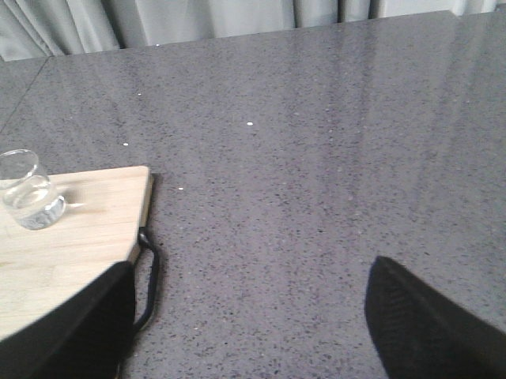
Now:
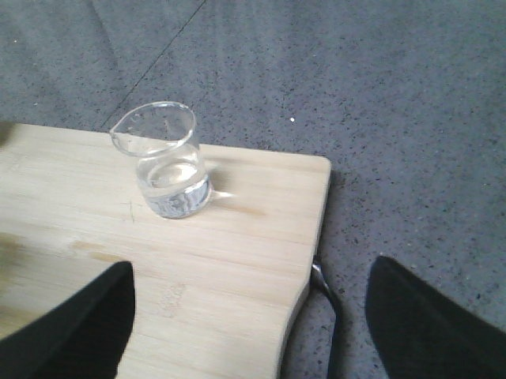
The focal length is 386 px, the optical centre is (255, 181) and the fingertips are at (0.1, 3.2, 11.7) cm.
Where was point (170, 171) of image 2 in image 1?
[29, 197]
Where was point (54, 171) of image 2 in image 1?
out of view
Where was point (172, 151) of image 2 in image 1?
[26, 182]
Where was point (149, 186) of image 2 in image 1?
[15, 209]
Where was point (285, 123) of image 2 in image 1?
[120, 148]
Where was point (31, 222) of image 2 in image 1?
out of view
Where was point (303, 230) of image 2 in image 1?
[131, 214]
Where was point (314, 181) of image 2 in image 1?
[137, 182]
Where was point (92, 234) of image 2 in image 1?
out of view
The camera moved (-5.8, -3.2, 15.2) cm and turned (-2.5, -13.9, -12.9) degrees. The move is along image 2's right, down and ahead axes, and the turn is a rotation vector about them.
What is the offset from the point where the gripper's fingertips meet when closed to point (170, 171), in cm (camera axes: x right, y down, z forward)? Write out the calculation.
Match in image 1: (29, 197)
Lens distortion: small
With the camera's turn undone = (29, 197) rotated by (2.5, 13.9, 12.9) degrees = (144, 143)
Parallax in y = 143 - 171 = -28 px
Pixels from centre = 143 - 181 = -38 px
Depth = (focal length * move down - pixels from centre * move ahead) / parallax = (386 * (-3.2) - (-38) * 15.2) / (-28) = (-1235.2 - (-577.6)) / (-28) = -657.6 / (-28) = 23.5 cm
Right of the camera = (x - centre x) * depth / focal length = (170 - 255) * 23.5 / 386 = -5.2 cm
Down from the camera = (y - centre y) * depth / focal length = (171 - 181) * 23.5 / 386 = -0.6 cm
From the fingertips = (right, down, depth) - fingertips = (-5.2, -0.6, 23.5) - (0.1, 3.2, 11.7) = (-5.3, -3.8, 11.8) cm
Between the fingers? no
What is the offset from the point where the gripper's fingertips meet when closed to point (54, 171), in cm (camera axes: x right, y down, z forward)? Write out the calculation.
Match in image 1: out of view, so can't triangulate
Depth ≈ 30.1 cm
Right of the camera ≈ -15.5 cm
Down from the camera ≈ -0.7 cm
From the fingertips = (right, down, depth) - fingertips = (-15.5, -0.7, 30.1) - (0.1, 3.2, 11.7) = (-15.6, -3.9, 18.4) cm
Between the fingers? no
